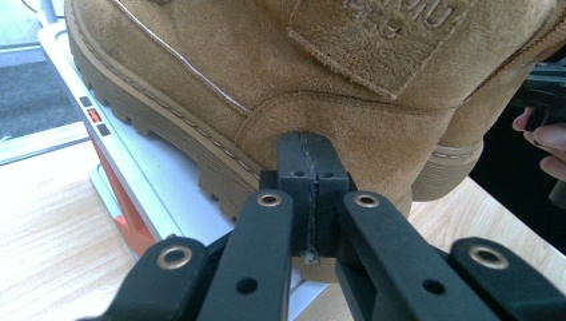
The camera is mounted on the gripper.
Point [430, 256] has a depth from the camera of 2.3 in.
Taking depth into account, point [24, 268] and point [397, 104] are 13.0 in apart.
From the viewpoint of this photo, point [24, 268] is 10.1 in away.
